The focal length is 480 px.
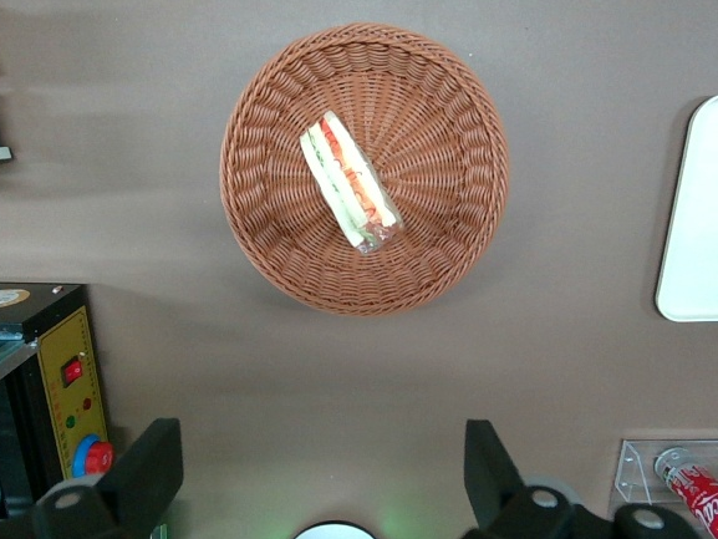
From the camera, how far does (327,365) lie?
0.617 metres

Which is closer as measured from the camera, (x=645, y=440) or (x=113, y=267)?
(x=113, y=267)

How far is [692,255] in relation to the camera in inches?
22.51

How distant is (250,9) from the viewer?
0.494m

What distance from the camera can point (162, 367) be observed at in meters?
0.618

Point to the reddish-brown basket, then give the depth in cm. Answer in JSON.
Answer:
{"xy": [461, 91], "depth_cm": 47.2}

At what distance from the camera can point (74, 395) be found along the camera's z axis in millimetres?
551

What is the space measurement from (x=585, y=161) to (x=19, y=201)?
25.41 inches

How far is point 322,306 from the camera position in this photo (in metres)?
0.532

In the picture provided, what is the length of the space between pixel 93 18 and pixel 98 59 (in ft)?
0.127

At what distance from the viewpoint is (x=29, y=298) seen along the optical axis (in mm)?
528

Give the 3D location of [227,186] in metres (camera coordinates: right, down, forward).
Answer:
(-0.134, -0.085, 0.493)

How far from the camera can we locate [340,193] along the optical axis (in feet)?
1.479

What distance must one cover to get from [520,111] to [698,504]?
51.9 centimetres

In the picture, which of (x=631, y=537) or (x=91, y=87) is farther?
(x=91, y=87)

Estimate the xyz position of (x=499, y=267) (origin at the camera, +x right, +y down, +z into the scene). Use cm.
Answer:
(16.9, -0.3, 57.7)

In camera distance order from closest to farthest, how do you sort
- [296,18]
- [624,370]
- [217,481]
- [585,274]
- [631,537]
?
[631,537] < [296,18] < [585,274] < [624,370] < [217,481]

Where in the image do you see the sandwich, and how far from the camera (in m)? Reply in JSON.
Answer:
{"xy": [347, 181], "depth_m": 0.451}

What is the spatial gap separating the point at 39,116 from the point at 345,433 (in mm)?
523
